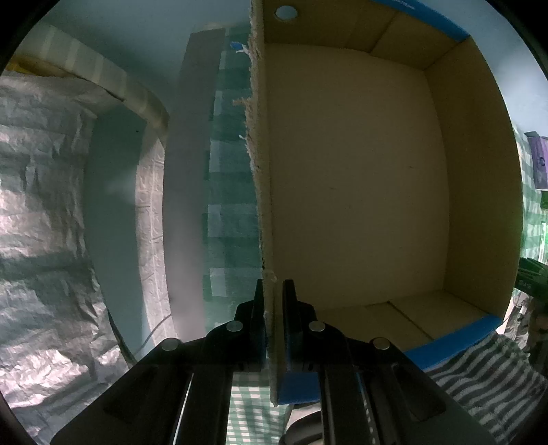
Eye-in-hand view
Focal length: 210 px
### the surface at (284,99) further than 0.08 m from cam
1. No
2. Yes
2

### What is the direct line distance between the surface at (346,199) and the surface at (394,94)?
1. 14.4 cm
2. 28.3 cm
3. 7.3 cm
1

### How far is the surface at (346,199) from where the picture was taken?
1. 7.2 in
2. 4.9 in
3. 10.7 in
1

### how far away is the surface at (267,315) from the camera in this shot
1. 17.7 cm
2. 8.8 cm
2

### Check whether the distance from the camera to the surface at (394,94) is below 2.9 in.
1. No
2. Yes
1

